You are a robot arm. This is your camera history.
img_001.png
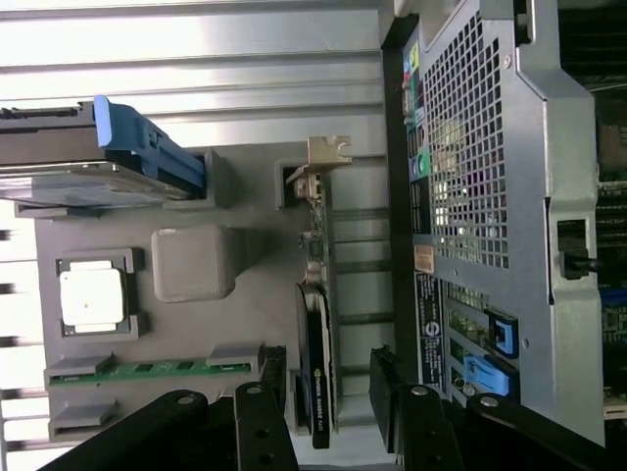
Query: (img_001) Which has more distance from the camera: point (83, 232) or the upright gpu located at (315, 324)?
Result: point (83, 232)
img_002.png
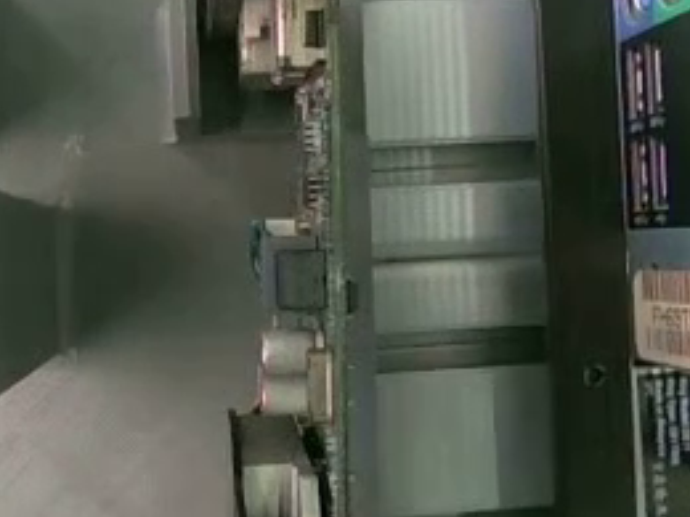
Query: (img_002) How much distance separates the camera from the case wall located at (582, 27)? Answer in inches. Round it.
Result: 8
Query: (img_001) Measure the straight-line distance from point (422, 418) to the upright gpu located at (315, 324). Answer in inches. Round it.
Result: 5
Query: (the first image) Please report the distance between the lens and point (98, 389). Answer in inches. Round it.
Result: 11
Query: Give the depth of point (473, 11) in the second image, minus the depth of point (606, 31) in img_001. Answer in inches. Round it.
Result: -2
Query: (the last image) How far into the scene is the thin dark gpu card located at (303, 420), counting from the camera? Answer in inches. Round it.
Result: 6
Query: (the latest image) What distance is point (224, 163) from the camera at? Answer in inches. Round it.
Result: 9
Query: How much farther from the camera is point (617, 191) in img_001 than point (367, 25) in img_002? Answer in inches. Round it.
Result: 2
